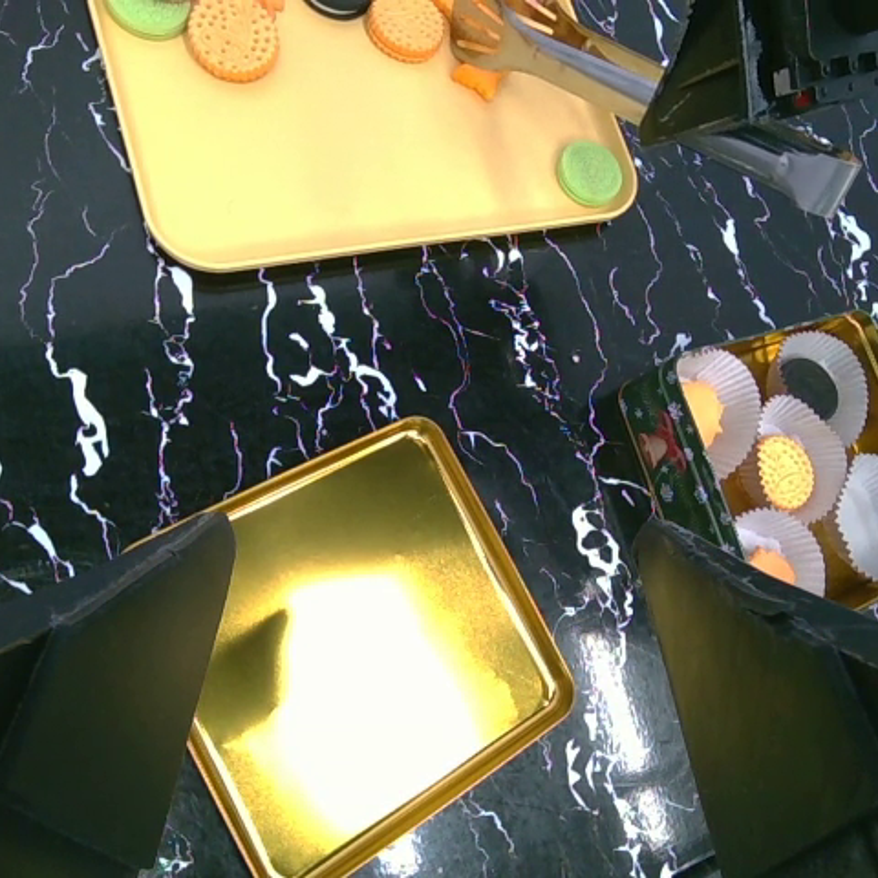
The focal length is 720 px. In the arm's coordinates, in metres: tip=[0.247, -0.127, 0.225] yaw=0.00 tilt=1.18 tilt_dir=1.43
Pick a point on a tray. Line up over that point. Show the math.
Tray: at (355, 150)
Where the gripper would land: (294, 603)
Error right in the image ≈ 0.016 m
Error up in the image ≈ 0.258 m
Image right, in the arm's axes = (cos(yaw), sin(yaw)) = (cos(0.00), sin(0.00)) = (1.000, 0.000)
Image up, in the arm's axes = (-sin(yaw), cos(yaw)) = (0.000, 1.000)
Move = error right * image right + error up * image up = 0.016 * (1.000, 0.000) + 0.258 * (0.000, 1.000) = (0.016, 0.258) m
Goal = tip + move = (0.247, -0.127) + (0.016, 0.258) = (0.263, 0.131) m
Length of the move = sqrt(0.016^2 + 0.258^2) = 0.258 m
Lined up to begin with (within 0.02 m)? 0.258 >= 0.02, so no
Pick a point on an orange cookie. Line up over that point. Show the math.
Orange cookie: at (233, 41)
Where the gripper would land: (294, 603)
Error right in the image ≈ -0.059 m
Error up in the image ≈ 0.302 m
Image right, in the arm's axes = (cos(yaw), sin(yaw)) = (cos(0.00), sin(0.00)) = (1.000, 0.000)
Image up, in the arm's axes = (-sin(yaw), cos(yaw)) = (0.000, 1.000)
Move = error right * image right + error up * image up = -0.059 * (1.000, 0.000) + 0.302 * (0.000, 1.000) = (-0.059, 0.302) m
Goal = tip + move = (0.247, -0.127) + (-0.059, 0.302) = (0.188, 0.175) m
Length of the move = sqrt((-0.059)^2 + 0.302^2) = 0.308 m
Lined up to begin with (within 0.02 m)? 0.308 >= 0.02, so no
